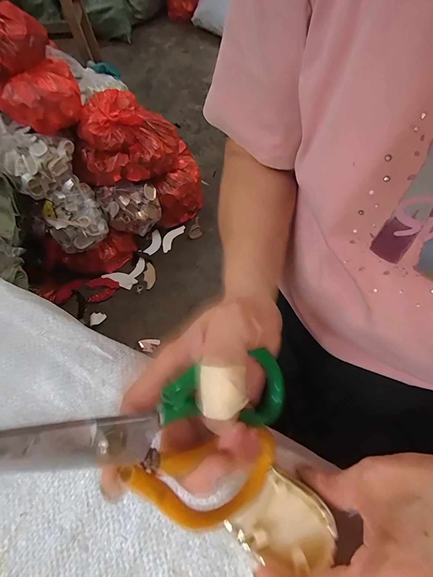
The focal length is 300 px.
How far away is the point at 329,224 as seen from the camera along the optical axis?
0.701ft

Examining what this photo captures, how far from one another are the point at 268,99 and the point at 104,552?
32.3 cm

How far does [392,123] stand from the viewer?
161mm

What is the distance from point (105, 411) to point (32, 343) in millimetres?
82

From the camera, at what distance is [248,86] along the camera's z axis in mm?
227

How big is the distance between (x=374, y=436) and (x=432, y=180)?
0.252 meters

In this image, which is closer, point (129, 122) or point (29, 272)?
point (129, 122)

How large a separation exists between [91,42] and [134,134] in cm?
121.5

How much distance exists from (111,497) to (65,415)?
0.108 meters

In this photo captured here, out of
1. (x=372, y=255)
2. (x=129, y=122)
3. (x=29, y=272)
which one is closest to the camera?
(x=372, y=255)

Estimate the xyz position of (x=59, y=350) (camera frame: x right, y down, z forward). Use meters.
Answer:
(-0.124, 0.049, 0.234)

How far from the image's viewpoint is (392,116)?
16.1 centimetres

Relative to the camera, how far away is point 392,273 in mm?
212

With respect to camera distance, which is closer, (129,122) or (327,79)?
(327,79)

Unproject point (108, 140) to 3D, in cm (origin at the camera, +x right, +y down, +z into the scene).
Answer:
(-31.0, -42.6, 85.0)

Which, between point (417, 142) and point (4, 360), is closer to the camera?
point (417, 142)

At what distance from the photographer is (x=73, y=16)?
142.7 cm

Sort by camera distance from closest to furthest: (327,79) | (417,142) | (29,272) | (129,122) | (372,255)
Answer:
(417,142)
(327,79)
(372,255)
(129,122)
(29,272)

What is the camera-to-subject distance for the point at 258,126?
0.774 feet

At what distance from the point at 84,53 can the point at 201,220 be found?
3.892ft

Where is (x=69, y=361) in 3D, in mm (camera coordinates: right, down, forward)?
(-115, 57, 231)

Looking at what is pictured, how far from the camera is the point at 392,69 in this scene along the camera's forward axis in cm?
15.4

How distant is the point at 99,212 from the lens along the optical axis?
3.115 ft
